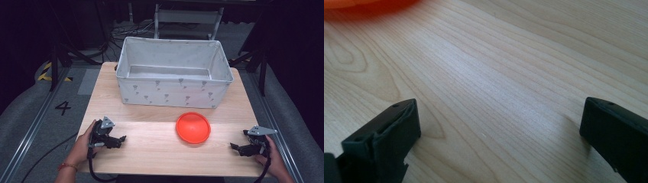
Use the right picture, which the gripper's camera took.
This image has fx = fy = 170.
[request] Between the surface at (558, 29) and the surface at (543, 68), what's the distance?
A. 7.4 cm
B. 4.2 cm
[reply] B.
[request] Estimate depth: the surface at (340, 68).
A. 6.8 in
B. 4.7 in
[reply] B.
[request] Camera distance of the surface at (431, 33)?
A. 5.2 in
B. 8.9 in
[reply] A.
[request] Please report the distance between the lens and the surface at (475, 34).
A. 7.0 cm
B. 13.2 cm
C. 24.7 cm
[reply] B.
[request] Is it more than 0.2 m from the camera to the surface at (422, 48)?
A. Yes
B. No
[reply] B.
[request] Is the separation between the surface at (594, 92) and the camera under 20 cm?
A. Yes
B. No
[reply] A.
